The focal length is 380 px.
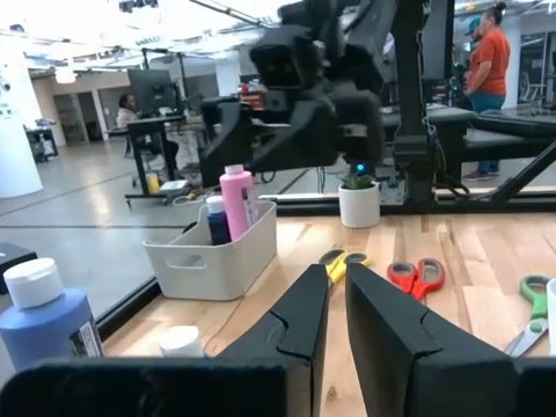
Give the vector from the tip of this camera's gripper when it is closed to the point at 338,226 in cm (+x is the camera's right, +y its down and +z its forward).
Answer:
(9.9, 1.4, 60.3)

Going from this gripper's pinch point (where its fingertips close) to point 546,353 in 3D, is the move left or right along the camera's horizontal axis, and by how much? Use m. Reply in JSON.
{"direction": "right", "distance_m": 0.227}

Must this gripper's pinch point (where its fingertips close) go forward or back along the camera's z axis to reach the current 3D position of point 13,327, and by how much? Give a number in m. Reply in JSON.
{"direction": "forward", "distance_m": 0.121}

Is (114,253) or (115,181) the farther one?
(115,181)

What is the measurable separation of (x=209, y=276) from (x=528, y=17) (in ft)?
17.80

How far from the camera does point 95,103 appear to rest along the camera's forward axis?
5.40 metres

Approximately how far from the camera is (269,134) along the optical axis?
367 millimetres

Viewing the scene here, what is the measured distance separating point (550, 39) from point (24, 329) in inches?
223.88

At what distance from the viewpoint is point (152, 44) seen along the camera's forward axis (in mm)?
4990

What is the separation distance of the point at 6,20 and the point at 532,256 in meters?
5.81

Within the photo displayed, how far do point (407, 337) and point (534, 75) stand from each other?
5599mm

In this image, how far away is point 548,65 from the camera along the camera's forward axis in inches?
170.15

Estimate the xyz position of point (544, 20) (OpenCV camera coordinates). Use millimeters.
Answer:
(3175, -2241, 4228)

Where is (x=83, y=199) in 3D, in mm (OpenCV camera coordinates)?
(-2385, -106, 4781)

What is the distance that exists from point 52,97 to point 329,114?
6.16 m

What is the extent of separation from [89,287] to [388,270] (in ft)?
8.05

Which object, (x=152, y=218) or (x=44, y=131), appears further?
(x=44, y=131)

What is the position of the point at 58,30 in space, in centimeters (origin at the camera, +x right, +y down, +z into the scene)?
(-268.4, -218.2, 477.6)

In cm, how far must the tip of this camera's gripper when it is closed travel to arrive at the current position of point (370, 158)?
22.7

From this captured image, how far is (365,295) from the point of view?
0.08 metres

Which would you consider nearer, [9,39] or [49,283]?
[49,283]

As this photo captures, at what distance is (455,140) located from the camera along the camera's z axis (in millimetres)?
1044

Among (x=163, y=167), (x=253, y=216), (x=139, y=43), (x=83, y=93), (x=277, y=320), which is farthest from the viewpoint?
(x=83, y=93)

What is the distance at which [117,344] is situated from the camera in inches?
16.99

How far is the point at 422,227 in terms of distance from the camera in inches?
25.71

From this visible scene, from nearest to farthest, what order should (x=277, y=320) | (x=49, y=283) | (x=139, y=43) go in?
1. (x=277, y=320)
2. (x=49, y=283)
3. (x=139, y=43)

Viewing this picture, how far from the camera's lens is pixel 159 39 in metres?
4.99
